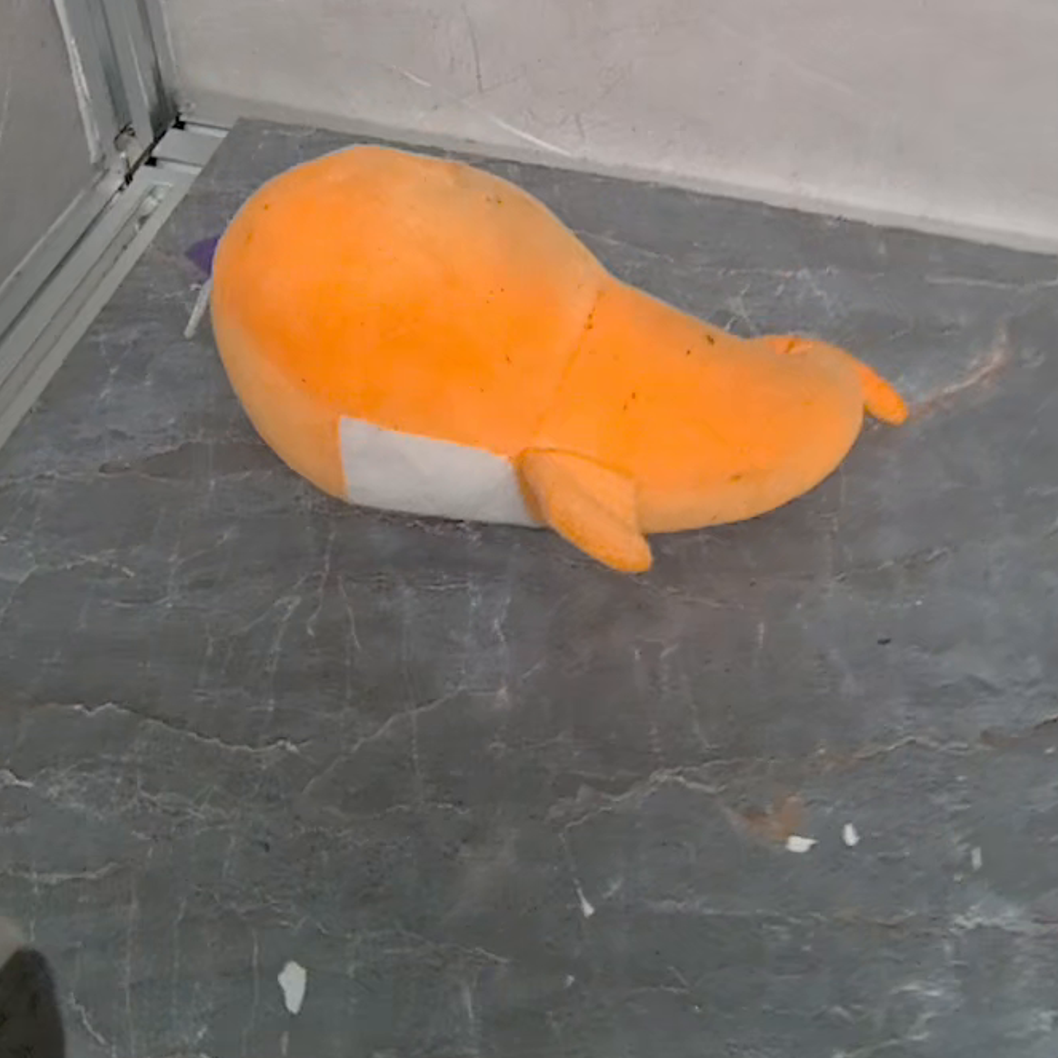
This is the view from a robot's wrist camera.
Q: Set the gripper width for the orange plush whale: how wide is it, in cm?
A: 8.2 cm
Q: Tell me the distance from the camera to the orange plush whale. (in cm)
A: 29.7 cm
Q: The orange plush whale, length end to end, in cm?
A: 17.9 cm
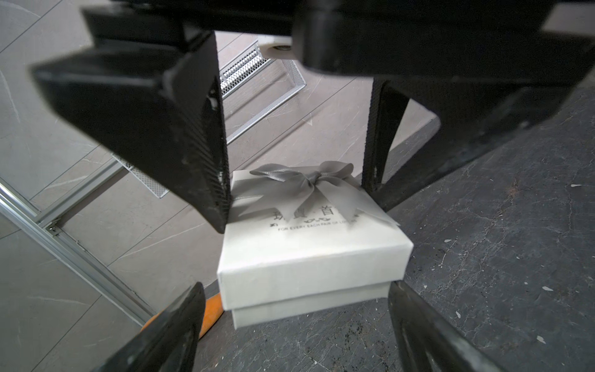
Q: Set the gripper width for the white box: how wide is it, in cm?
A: 7.2 cm
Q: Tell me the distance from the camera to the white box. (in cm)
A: 7.7 cm
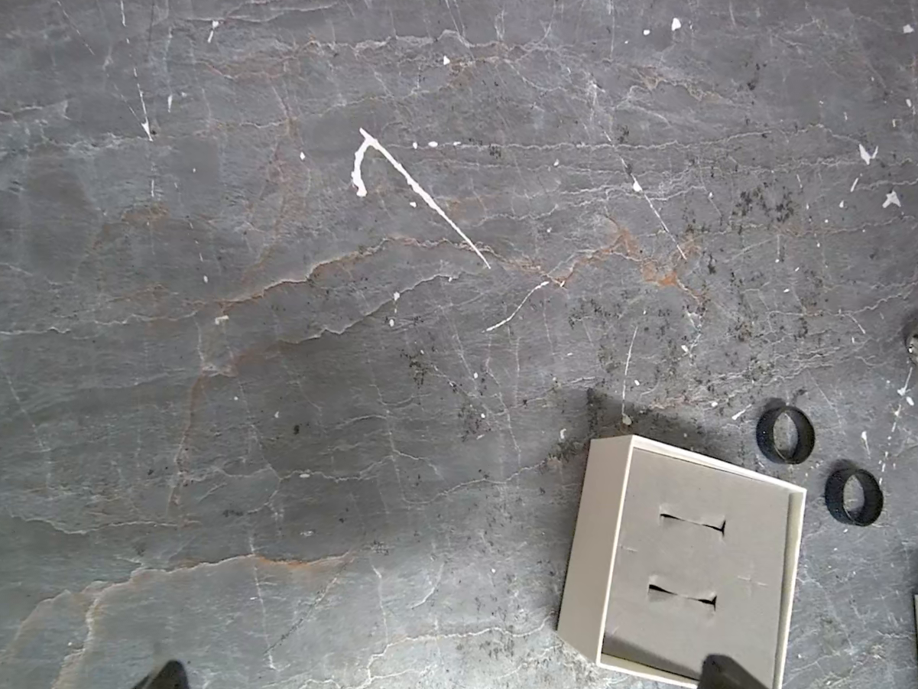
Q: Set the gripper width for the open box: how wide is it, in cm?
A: 7.9 cm
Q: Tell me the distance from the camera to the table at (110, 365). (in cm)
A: 17.4 cm
